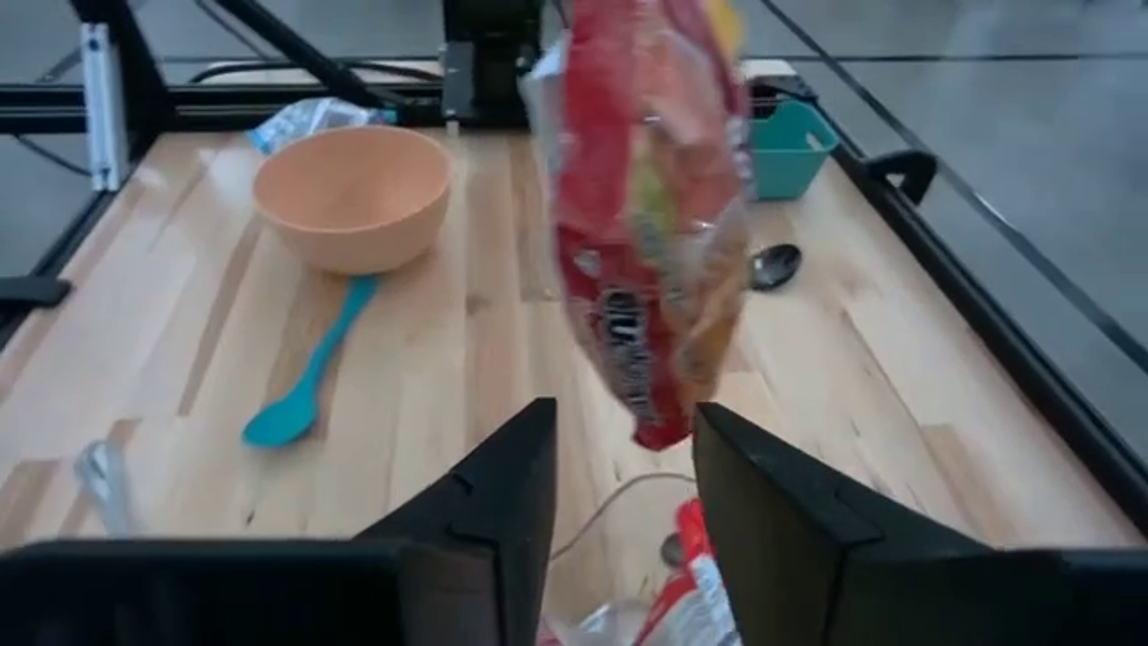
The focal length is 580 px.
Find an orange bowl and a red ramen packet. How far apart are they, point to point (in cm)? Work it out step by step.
Orange bowl: at (352, 187), depth ≈ 50.8 cm
Red ramen packet: at (655, 173), depth ≈ 9.6 cm
Gap across the image ≈ 22.8 cm
Depth gap = 50.8 - 9.6 = 41.2 cm
Straight-line distance = sqrt(gap across the image^2 + depth gap^2) = sqrt(22.8^2 + 41.2^2) = 47.1 cm
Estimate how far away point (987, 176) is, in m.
2.33
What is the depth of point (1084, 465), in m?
0.38
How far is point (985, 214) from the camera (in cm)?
214.6
